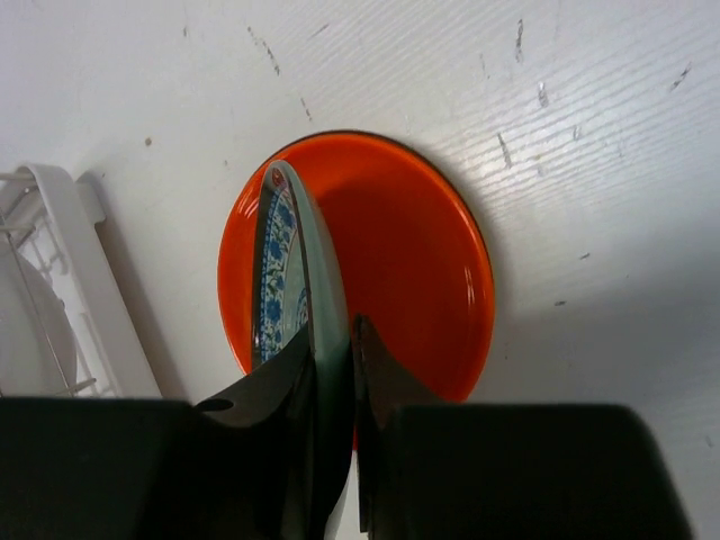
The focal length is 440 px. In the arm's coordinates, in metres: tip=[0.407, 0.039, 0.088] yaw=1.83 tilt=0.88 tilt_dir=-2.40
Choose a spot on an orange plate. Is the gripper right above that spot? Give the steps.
Orange plate: at (416, 281)
Going straight down, the gripper lands at: (412, 297)
Error right in the image ≈ 0.002 m
Error up in the image ≈ 0.008 m
Image right, in the arm's axes = (cos(yaw), sin(yaw)) = (cos(1.83), sin(1.83)) = (-0.256, 0.967)
Image up, in the arm's axes = (-sin(yaw), cos(yaw)) = (-0.967, -0.256)
Move = error right · image right + error up · image up = 0.002 · (-0.256, 0.967) + 0.008 · (-0.967, -0.256) = (-0.008, 0.000) m
Goal = tip + move = (0.407, 0.039) + (-0.008, 0.000) = (0.399, 0.039) m
Distance to move = √((-0.008)² + 0.000²) = 0.008 m
Lined up (within 0.02 m)? 0.008 < 0.02, so yes
